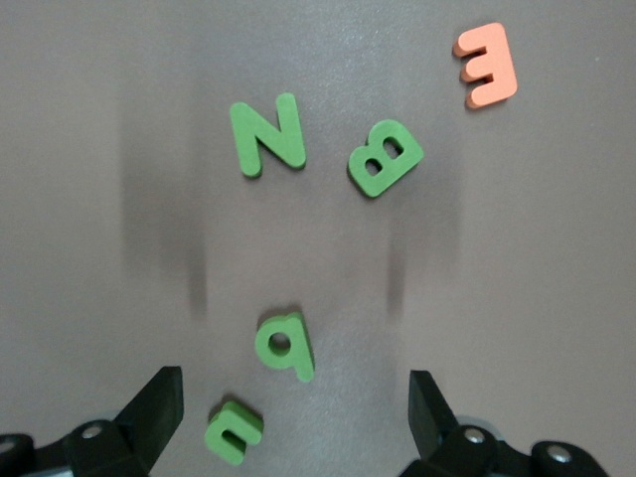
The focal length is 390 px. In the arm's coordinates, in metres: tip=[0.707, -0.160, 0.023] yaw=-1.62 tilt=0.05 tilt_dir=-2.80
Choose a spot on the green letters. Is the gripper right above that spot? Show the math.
Green letters: pixel (285, 343)
Spot straight below the gripper: (298, 368)
Gap right in the picture ≈ -0.006 m
Gap up in the picture ≈ 0.010 m
Picture right, in the arm's axes = (cos(yaw), sin(yaw)) = (cos(-1.62), sin(-1.62)) = (-0.049, -0.999)
Picture up, in the arm's axes = (-sin(yaw), cos(yaw)) = (0.999, -0.049)
Move = gap right · picture right + gap up · picture up = -0.006 · (-0.049, -0.999) + 0.010 · (0.999, -0.049) = (0.010, 0.006) m
Target = tip + move = (0.707, -0.160) + (0.010, 0.006) = (0.717, -0.154) m
Length of the move = √(0.010² + 0.006²) = 0.012 m
Lined up (within 0.02 m)? 0.012 < 0.02, so yes
